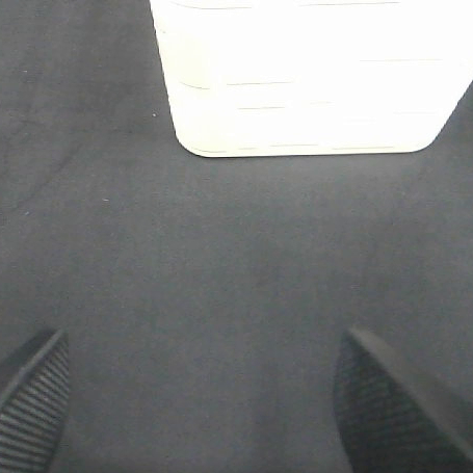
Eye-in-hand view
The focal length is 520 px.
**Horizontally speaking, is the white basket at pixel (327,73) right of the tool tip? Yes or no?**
yes

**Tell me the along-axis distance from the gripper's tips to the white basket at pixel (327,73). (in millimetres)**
256 millimetres

